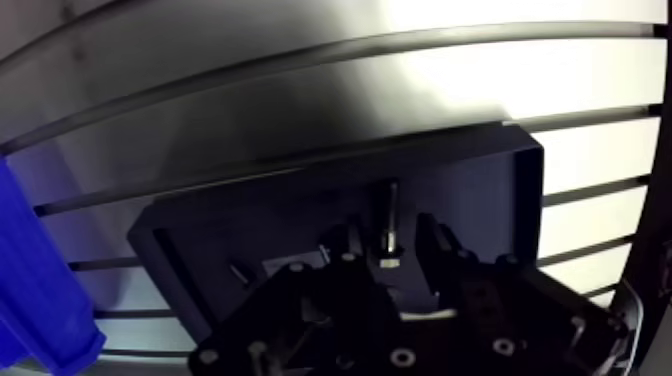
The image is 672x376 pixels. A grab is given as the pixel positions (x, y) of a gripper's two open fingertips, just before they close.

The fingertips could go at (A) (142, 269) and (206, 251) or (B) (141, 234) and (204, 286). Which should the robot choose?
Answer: A

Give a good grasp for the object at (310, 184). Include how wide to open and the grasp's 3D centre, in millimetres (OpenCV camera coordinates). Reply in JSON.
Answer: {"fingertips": [[313, 145], [328, 198]], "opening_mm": 29, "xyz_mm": [0, -9, 187]}

